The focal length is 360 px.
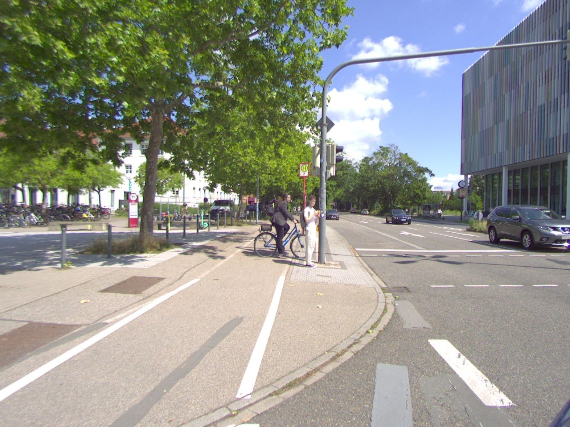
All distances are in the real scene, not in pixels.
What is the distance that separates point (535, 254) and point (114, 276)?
493 inches

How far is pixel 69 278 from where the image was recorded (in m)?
6.70

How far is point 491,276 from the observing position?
799 centimetres

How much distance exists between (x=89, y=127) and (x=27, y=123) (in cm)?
255

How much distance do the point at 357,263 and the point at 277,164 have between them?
12.1 metres

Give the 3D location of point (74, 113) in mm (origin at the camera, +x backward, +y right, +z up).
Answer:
(-11558, -6569, 3000)

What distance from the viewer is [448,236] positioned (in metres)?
18.9

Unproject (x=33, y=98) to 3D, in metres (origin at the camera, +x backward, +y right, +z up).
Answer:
(-5.58, -3.78, 1.67)

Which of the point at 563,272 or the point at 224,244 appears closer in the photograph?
the point at 563,272

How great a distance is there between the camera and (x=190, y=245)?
38.1 feet

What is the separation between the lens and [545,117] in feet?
148

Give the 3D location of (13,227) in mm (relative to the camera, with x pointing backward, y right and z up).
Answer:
(-22029, -15982, -811)

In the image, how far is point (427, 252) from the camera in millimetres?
12577

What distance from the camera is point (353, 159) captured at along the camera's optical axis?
2953 inches

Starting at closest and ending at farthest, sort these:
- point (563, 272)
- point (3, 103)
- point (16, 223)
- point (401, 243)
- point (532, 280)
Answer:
point (3, 103)
point (532, 280)
point (563, 272)
point (401, 243)
point (16, 223)

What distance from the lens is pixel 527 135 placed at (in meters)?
48.8

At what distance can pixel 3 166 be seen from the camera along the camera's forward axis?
21.8m

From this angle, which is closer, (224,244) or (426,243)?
(224,244)

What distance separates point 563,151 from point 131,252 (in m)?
50.5

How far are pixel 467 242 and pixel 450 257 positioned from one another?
211 inches

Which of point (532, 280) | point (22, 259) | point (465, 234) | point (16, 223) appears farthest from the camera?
point (16, 223)

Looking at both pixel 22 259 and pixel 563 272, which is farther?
pixel 22 259

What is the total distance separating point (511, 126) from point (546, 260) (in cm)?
5252
